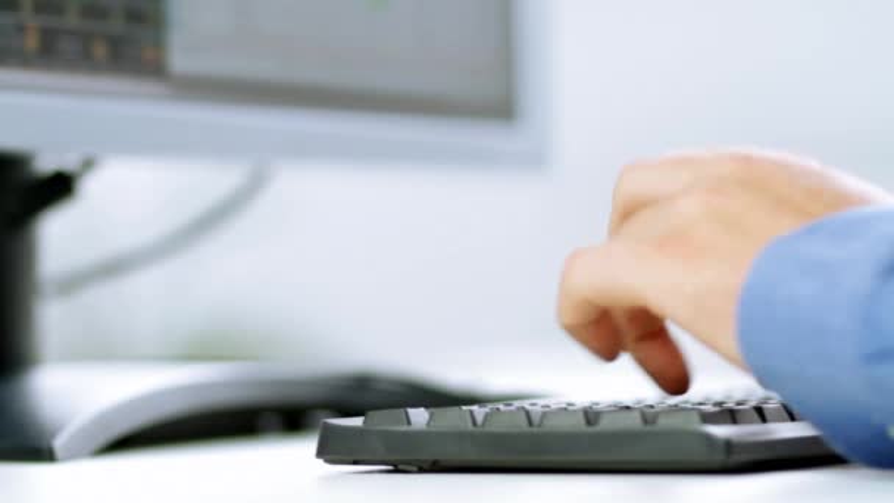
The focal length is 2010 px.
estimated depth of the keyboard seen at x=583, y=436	66.0 cm
